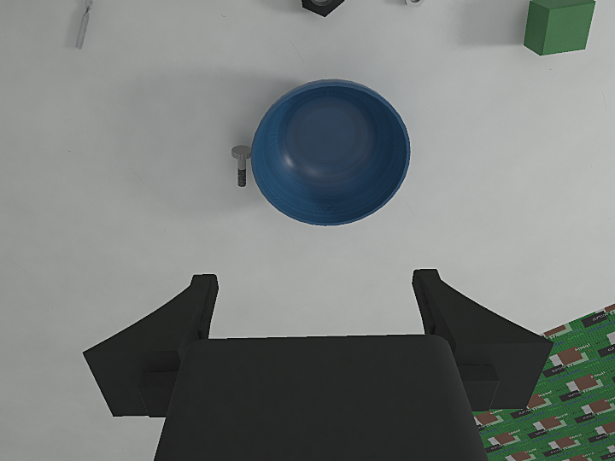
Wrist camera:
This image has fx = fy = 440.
> How do the block at x=558, y=26 and the surface at x=512, y=213 compare, which is closer to the camera?
It looks like the block at x=558, y=26 is nearer.
> Is the surface at x=303, y=114 more remote from the camera than the surface at x=49, y=396? Reply YES or NO.
NO.
> Please tell me the depth of the bowl at x=330, y=153 as seen from the camera.
It's 422 mm away.
> Report the depth value at the bolt at x=242, y=156.
Its depth is about 406 mm.
> Estimate the distance from the camera to the surface at x=234, y=99.
The camera is 394 mm from the surface at x=234, y=99.
> What's the camera's distance to the surface at x=474, y=137?
The camera is 419 mm from the surface at x=474, y=137.
> So is the surface at x=212, y=85 further from the camera than 500 mm, would you say? Reply YES or NO.
NO.
> Measure the surface at x=474, y=137 to the block at x=558, y=26, straight line.
My estimate is 113 mm.
